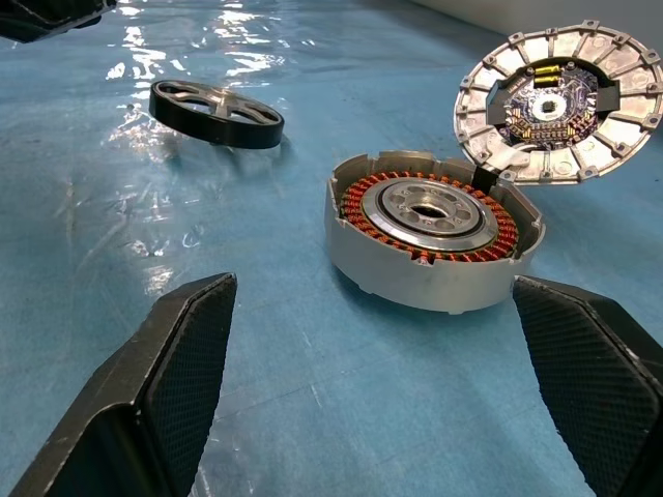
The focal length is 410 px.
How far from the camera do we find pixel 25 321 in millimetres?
157

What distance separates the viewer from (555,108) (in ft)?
0.660

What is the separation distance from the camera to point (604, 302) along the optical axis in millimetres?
77

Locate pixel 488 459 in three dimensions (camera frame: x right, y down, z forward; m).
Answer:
(0.053, 0.068, 0.133)

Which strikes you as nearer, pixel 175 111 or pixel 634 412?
pixel 634 412

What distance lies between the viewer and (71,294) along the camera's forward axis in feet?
0.555

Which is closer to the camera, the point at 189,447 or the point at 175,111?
the point at 189,447

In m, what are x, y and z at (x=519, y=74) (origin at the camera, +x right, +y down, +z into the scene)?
(0.102, -0.095, 0.214)

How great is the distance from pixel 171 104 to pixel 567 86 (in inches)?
8.22

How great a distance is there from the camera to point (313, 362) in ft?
0.509

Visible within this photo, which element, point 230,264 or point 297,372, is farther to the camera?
point 230,264

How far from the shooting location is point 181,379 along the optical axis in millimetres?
69

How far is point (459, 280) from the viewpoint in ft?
0.490

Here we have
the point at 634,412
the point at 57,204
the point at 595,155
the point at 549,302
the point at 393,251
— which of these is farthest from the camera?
the point at 57,204

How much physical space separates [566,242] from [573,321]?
0.179 meters

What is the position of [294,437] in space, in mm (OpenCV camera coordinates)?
(-11, 61, 133)

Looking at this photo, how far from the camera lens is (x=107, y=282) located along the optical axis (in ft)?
0.578

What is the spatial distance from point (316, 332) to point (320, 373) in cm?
1.9

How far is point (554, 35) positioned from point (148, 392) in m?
0.244

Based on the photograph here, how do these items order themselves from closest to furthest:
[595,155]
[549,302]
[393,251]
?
1. [549,302]
2. [393,251]
3. [595,155]

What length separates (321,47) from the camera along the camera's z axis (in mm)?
495

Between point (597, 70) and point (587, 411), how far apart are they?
0.188 meters

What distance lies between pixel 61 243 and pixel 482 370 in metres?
0.197
